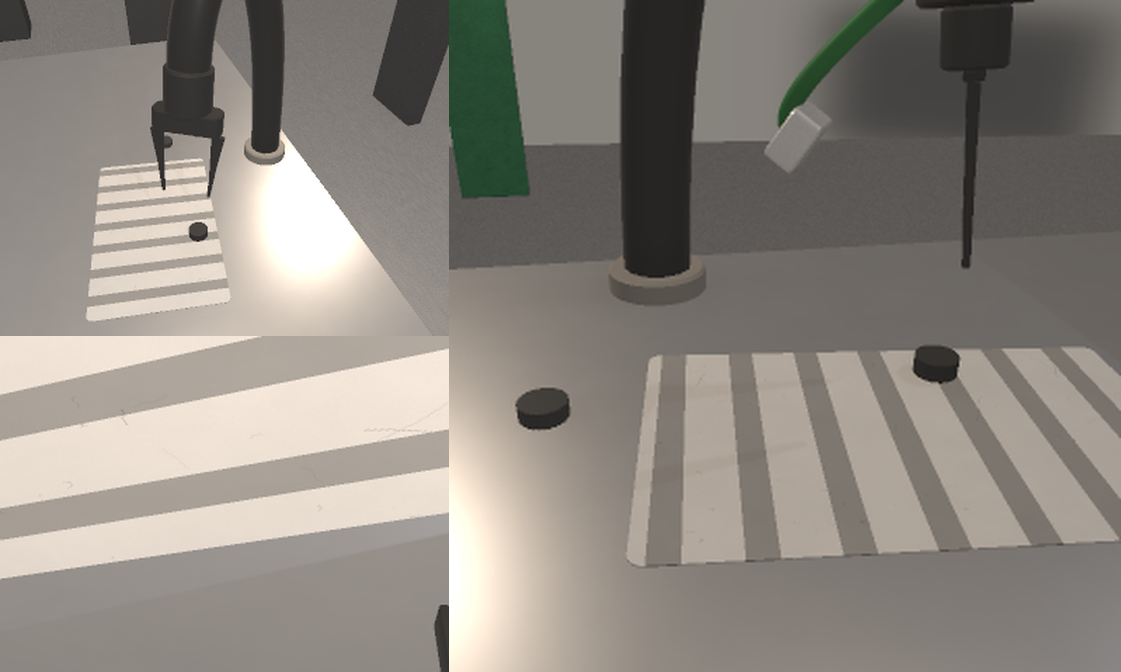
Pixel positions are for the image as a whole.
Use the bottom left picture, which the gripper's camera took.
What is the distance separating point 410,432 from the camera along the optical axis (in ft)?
0.814

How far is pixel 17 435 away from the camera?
0.865 ft

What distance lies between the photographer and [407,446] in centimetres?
25.4

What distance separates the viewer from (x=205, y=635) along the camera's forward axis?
1.232ft

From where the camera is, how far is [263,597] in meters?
0.343
